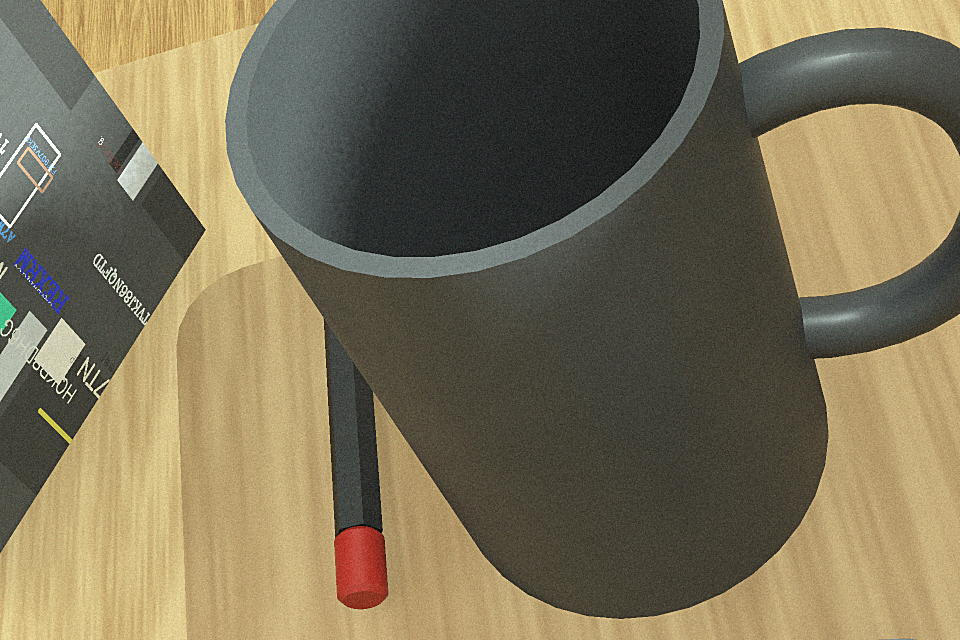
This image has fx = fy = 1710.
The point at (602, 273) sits 206 millimetres from the camera.
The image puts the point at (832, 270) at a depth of 307 millimetres.
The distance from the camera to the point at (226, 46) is 388 millimetres.
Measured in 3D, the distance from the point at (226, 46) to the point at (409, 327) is 192 millimetres.
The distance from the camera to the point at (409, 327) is 213 millimetres.
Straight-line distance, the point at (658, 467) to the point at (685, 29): 62 millimetres.
